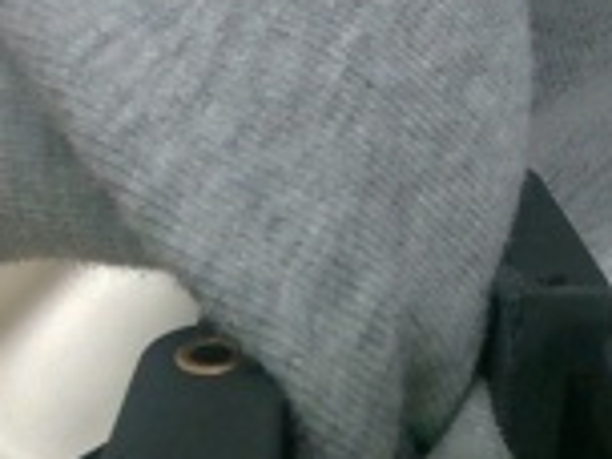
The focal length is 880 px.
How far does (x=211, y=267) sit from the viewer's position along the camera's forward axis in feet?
0.26

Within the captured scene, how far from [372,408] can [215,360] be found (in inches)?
0.61

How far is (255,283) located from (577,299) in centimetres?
3.0

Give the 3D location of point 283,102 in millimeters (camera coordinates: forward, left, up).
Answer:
(82, 2, 12)

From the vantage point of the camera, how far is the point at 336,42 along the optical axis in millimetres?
84

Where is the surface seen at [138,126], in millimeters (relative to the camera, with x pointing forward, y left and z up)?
(80, 15, 9)

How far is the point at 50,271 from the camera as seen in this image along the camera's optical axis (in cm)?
21.9

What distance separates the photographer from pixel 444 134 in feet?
0.28

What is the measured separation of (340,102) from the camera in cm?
8.2

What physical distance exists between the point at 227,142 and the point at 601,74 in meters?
0.06

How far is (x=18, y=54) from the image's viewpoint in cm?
8.3

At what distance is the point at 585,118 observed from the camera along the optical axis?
12.2 cm

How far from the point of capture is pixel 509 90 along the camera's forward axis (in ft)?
0.29

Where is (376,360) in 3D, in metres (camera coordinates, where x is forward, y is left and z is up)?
(0.079, -0.006, -0.012)

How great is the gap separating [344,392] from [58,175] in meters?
0.04

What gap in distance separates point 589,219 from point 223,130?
6.5 cm

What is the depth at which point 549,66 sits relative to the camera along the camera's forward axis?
0.378 feet

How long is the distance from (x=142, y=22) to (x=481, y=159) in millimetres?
35
